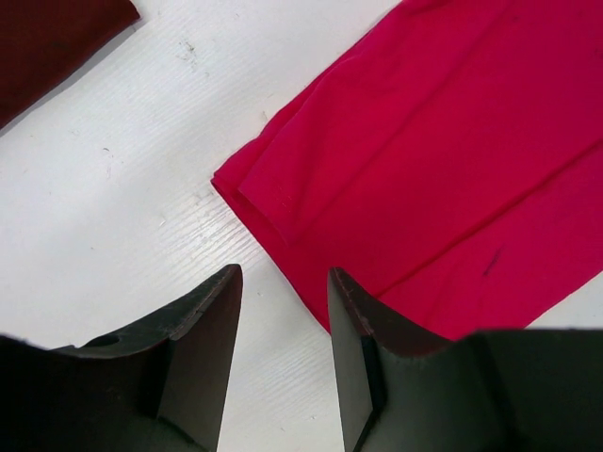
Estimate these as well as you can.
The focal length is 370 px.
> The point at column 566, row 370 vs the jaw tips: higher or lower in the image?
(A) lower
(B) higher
(A)
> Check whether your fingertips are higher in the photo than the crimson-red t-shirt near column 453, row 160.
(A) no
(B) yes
(A)
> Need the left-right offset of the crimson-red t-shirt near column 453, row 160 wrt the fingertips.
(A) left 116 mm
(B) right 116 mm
(B)
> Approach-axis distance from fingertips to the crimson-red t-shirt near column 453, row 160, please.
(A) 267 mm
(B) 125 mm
(B)
